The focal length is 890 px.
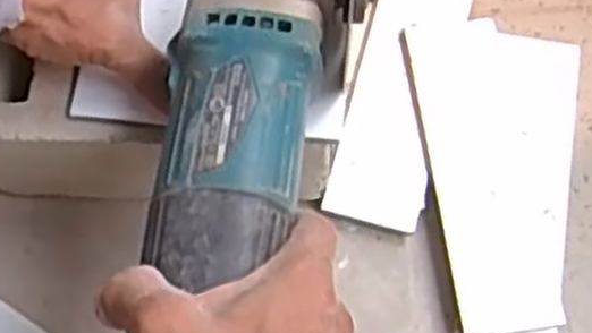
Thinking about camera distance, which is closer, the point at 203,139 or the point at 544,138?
the point at 203,139

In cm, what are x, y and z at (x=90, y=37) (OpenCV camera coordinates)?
(-9.6, -6.0, 41.8)

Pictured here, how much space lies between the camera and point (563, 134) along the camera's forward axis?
0.551 m

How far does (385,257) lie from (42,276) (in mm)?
202

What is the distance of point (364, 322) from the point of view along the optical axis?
0.519m

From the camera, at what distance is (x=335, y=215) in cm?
53.3

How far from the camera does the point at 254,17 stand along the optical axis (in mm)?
389

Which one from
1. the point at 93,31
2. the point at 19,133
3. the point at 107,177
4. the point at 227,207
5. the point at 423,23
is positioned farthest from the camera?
the point at 423,23

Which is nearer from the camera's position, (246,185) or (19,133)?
(246,185)

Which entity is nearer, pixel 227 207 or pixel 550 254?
pixel 227 207

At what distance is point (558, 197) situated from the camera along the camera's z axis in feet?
1.762

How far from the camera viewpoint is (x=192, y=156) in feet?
1.215

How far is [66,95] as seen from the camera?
1.536 ft

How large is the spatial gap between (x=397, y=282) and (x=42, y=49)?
24.2 centimetres

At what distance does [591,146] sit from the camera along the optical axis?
548 millimetres

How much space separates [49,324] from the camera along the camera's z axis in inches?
20.65

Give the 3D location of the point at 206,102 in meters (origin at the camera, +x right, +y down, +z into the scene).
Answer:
(-0.038, -0.027, 0.378)

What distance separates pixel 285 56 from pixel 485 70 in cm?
21.5

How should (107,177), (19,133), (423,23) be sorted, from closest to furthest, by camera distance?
(19,133)
(107,177)
(423,23)

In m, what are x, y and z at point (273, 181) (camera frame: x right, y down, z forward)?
(-0.009, 0.006, 0.370)

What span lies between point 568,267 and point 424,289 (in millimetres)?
87

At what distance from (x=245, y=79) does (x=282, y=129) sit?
1.05 inches

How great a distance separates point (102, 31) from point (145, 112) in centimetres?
5.2
